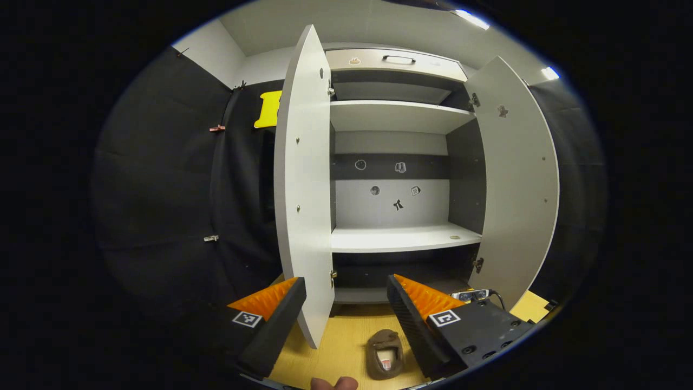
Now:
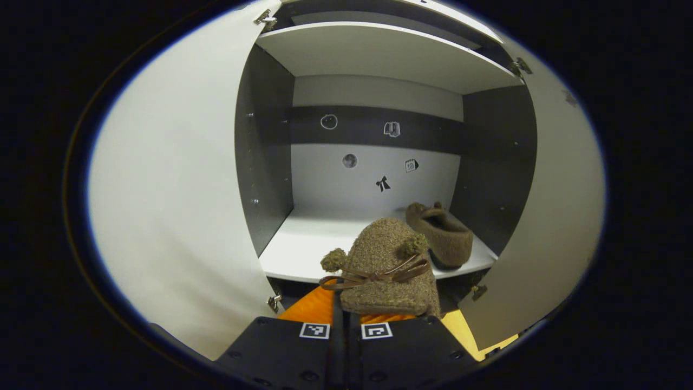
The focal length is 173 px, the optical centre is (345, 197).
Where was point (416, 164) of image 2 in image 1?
[418, 190]
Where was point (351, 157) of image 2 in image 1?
[376, 188]
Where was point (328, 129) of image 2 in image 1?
[360, 170]
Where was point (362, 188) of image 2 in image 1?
[384, 209]
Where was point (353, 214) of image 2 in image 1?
[380, 225]
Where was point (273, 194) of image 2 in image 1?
[331, 208]
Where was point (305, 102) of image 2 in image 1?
[343, 150]
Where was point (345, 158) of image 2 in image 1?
[372, 189]
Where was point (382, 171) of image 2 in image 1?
[397, 196]
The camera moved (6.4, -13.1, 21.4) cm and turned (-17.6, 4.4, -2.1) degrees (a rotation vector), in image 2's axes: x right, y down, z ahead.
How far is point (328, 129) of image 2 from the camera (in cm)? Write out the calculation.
Same point in image 1: (360, 170)
Lens distortion: too large to triangulate
Depth by eye: about 41.9 cm
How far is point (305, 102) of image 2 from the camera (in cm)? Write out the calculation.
Same point in image 1: (343, 150)
Lens distortion: too large to triangulate
Depth by eye: about 38.8 cm
